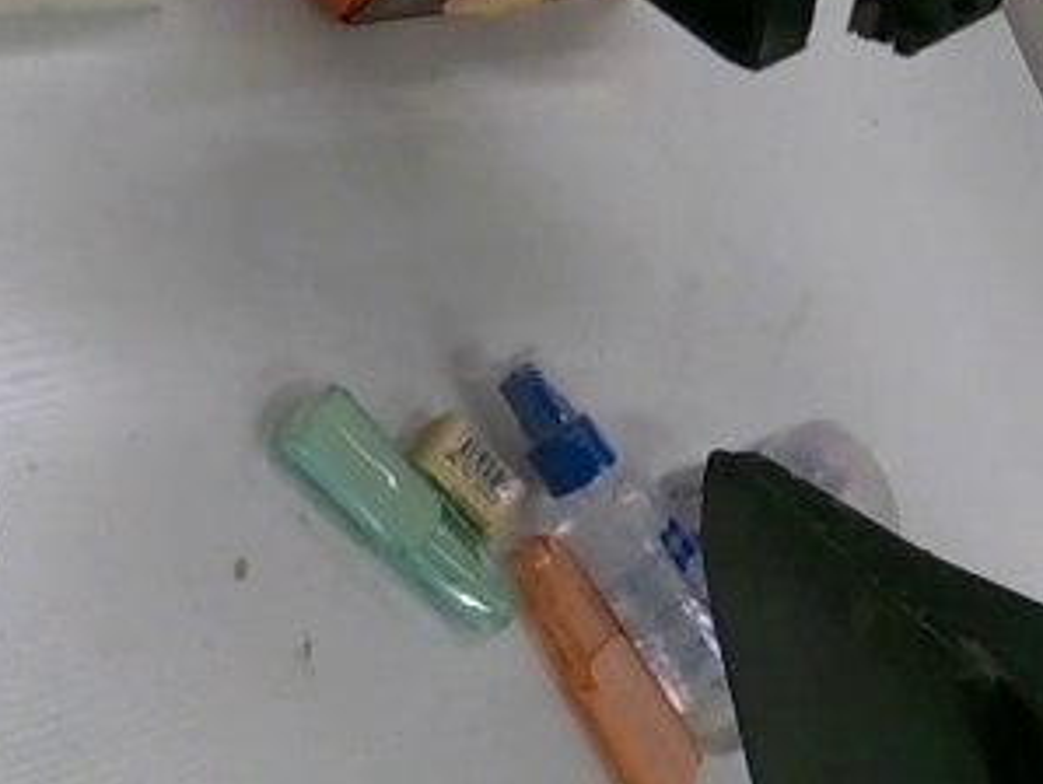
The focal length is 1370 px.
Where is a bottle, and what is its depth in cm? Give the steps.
Position in the image: (603, 512)
Edge pixels: (595, 581), (675, 519)
Apparent size = sqrt((675 - 595)^2 + (581 - 519)^2) = 101 px
Physical size: about 3.0 cm
Depth = focal length * physical size / apparent size = 1370 * 3.0 / 101 = 40.7 cm
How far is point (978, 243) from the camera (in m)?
0.632
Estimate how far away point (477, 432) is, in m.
0.410
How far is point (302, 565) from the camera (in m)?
0.358
